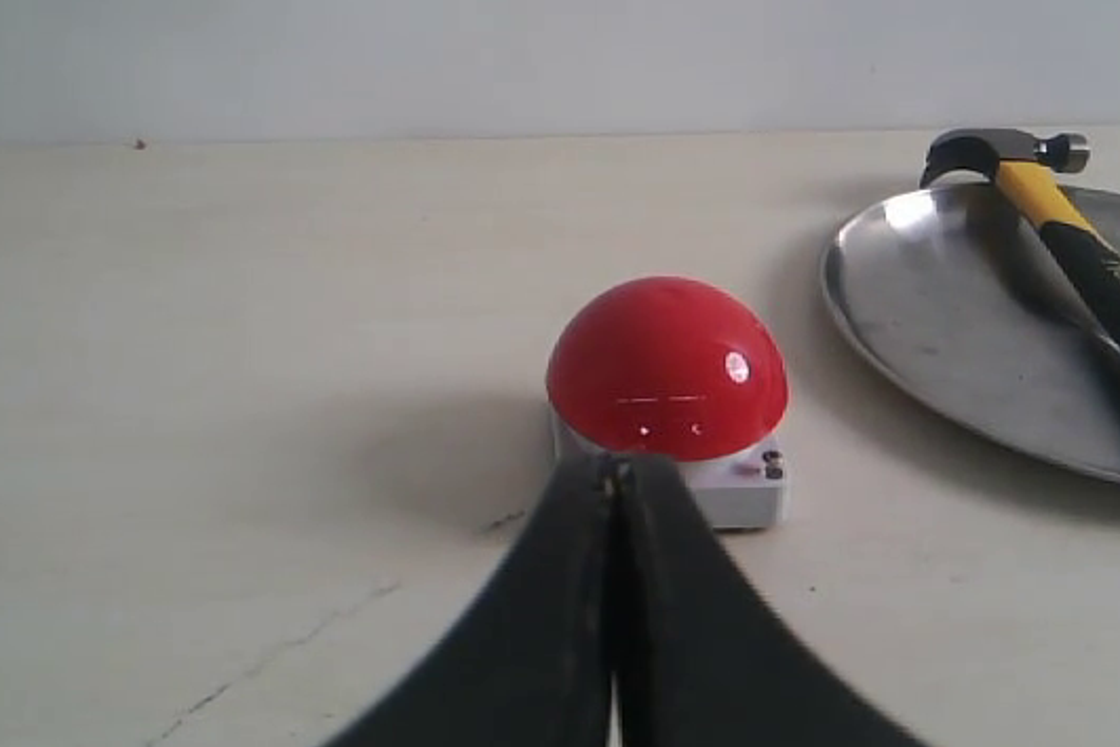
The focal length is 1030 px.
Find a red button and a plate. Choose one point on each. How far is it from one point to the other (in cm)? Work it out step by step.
Red button: pixel (667, 366), depth ≈ 34.5 cm
Plate: pixel (948, 326), depth ≈ 49.4 cm
Gap across the image ≈ 14.2 cm
Depth gap = 49.4 - 34.5 = 14.9 cm
Straight-line distance = √(gap across the image² + depth gap²) = √(14.2² + 14.9²) = 20.6 cm
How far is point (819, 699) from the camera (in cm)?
7.1
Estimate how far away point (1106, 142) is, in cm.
69.0
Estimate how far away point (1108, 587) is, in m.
0.355
